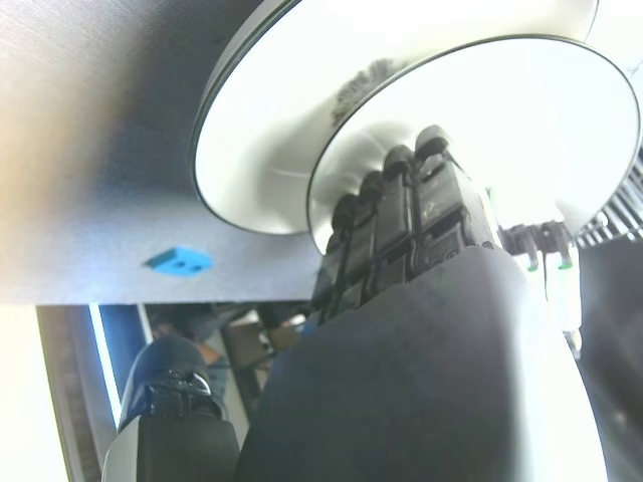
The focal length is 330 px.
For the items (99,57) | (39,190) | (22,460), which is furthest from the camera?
(22,460)

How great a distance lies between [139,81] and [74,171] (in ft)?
0.179

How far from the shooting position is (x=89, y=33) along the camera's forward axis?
0.092 metres

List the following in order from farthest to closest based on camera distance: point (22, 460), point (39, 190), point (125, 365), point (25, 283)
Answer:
1. point (125, 365)
2. point (22, 460)
3. point (25, 283)
4. point (39, 190)

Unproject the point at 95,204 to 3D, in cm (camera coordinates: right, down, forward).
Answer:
(-12.1, -2.6, 16.0)

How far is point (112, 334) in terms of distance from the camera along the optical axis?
488 mm

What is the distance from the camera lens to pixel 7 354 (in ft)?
1.210

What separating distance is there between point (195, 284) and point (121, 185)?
0.595 ft

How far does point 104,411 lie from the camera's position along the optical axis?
1.416ft

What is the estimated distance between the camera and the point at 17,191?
0.133 m

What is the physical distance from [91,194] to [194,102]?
0.232ft

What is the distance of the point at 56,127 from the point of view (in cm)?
11.4

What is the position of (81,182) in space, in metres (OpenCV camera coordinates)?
(-0.115, -0.033, 0.143)

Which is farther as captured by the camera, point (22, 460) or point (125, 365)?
point (125, 365)

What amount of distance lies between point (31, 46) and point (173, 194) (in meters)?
0.091

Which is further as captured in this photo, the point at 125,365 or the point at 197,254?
the point at 125,365

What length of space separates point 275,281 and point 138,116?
310mm

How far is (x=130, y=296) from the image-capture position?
28.3 centimetres

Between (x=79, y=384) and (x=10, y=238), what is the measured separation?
35.7 centimetres

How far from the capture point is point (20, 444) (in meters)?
0.343

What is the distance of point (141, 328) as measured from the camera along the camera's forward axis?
0.543 m

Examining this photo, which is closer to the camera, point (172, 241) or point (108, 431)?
point (172, 241)

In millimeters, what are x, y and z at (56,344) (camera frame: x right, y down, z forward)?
(-363, 112, 412)
